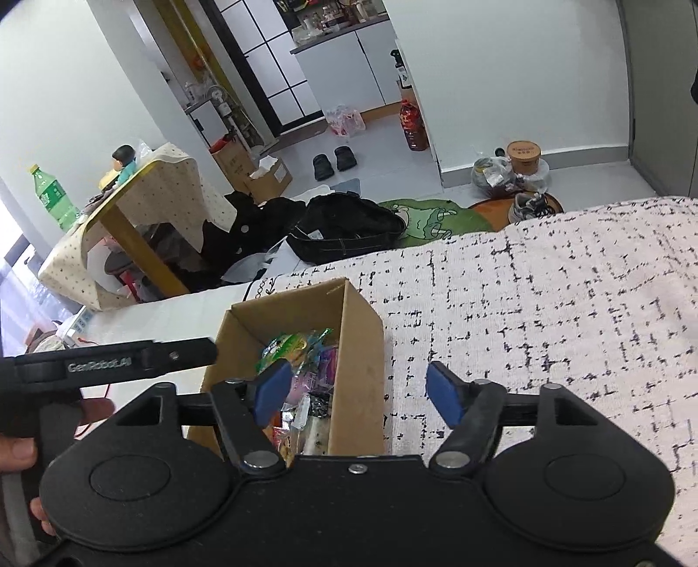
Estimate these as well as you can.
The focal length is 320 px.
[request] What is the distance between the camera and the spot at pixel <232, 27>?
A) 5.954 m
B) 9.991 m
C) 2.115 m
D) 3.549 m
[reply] C
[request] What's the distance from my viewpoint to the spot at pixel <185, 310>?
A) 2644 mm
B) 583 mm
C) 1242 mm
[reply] B
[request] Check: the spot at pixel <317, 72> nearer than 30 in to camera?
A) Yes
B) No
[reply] B
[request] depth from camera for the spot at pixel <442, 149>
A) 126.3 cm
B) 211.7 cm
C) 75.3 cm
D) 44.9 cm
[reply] A
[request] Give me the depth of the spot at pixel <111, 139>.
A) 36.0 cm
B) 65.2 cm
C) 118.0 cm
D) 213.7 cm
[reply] C
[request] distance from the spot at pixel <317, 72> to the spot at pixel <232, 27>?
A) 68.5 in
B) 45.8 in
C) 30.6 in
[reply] B
